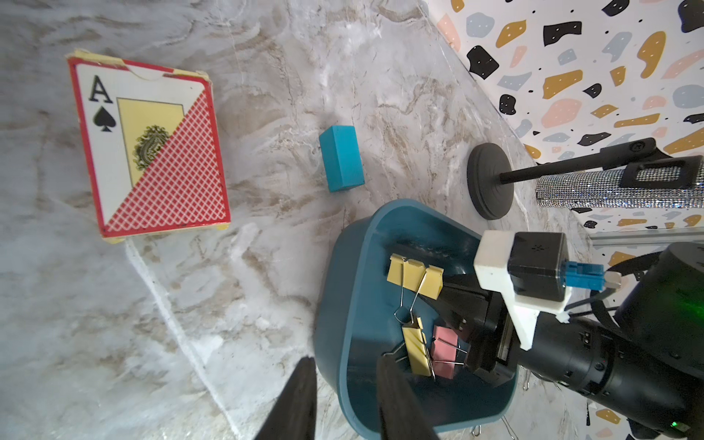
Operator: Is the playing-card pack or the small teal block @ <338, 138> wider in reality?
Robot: The playing-card pack
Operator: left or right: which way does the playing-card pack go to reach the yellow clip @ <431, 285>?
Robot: Right
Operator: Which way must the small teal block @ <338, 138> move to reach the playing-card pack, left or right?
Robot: Left
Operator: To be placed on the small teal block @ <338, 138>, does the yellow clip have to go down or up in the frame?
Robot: Up
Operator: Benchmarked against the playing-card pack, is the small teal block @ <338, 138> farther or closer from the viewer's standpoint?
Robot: Farther
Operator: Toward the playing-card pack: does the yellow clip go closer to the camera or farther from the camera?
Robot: Closer
